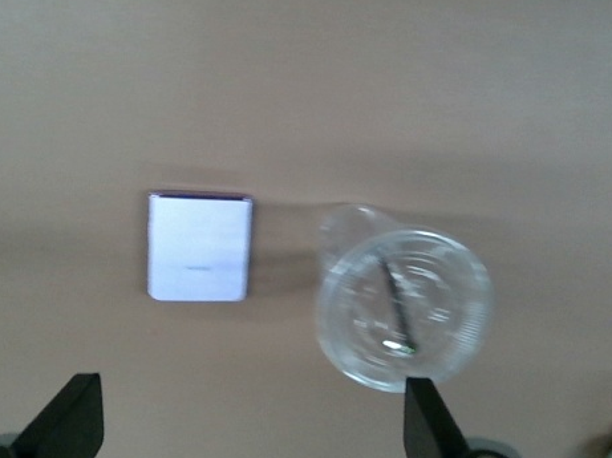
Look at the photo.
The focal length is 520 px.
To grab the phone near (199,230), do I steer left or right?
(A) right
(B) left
B
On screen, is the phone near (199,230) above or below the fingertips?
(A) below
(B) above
B
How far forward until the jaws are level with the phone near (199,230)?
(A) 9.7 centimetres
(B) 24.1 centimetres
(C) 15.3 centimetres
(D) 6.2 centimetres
B
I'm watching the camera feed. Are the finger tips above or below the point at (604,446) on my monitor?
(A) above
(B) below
A
